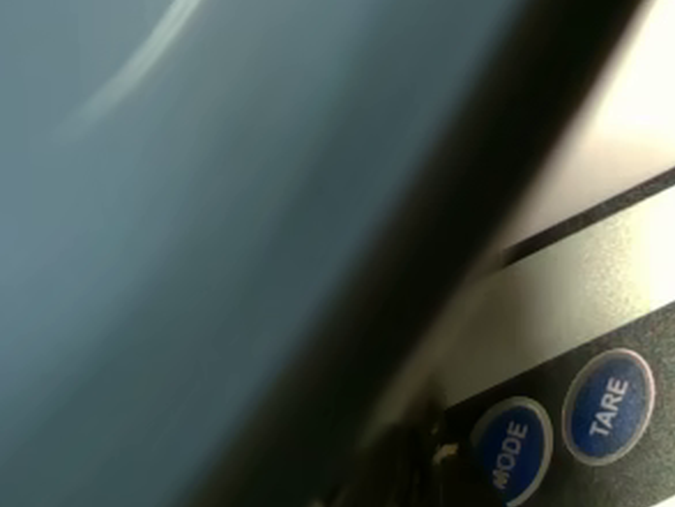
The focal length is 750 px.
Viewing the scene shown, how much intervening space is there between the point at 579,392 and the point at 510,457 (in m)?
0.012

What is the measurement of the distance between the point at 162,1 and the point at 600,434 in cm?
9.2

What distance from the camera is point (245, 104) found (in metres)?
0.119

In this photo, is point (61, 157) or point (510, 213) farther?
point (61, 157)

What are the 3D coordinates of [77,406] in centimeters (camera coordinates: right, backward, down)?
(-3.9, -12.3, 2.3)

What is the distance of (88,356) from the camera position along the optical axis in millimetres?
123

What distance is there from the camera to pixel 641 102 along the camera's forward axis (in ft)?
0.291

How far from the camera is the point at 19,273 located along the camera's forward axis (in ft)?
0.412

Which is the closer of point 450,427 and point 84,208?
point 450,427

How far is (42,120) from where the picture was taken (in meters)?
0.124

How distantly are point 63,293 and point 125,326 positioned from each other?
0.038 ft

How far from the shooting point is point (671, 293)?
91mm

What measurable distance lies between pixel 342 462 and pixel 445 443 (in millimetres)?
16

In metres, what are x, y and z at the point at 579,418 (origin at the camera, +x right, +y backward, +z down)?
(0.031, -0.096, 0.021)

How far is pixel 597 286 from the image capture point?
93 mm

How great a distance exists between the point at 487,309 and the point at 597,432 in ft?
0.071

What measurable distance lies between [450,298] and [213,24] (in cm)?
5.8

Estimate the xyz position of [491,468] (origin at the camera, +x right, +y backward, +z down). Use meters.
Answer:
(0.020, -0.098, 0.028)

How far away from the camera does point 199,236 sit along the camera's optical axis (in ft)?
0.392

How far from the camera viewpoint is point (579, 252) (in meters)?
0.092

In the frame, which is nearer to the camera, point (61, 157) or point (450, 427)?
point (450, 427)
